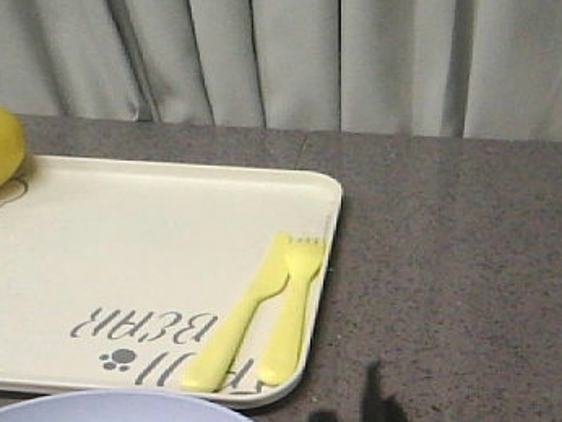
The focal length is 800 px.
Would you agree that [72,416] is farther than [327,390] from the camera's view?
No

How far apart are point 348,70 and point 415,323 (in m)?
0.293

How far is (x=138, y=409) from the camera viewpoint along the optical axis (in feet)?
1.297

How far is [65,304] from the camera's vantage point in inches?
19.97

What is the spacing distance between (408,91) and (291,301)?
0.964 feet

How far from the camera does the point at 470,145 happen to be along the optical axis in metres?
0.700

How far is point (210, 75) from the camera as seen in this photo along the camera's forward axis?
0.731m

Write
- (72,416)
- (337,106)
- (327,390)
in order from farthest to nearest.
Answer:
(337,106), (327,390), (72,416)

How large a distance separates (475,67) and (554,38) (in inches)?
2.69

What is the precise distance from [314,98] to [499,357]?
0.343 metres

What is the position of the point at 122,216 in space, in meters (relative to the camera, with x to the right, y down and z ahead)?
(-0.116, 0.005, 0.600)

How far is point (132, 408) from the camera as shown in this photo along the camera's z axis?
0.396 m

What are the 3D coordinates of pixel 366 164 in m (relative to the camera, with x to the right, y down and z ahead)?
(0.072, -0.039, 0.673)

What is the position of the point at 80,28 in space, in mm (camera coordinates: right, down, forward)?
(-175, -160, 731)

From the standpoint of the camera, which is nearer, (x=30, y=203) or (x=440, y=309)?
(x=440, y=309)

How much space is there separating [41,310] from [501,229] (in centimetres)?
31.9

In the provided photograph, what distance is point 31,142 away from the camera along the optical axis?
0.727 meters

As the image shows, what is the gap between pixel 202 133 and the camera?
0.737 m

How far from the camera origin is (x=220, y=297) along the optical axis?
1.665 ft

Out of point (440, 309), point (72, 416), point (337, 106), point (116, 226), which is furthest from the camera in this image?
point (337, 106)

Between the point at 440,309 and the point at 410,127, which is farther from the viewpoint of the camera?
the point at 410,127

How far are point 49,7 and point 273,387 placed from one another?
0.450 metres

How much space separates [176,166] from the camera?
0.649m
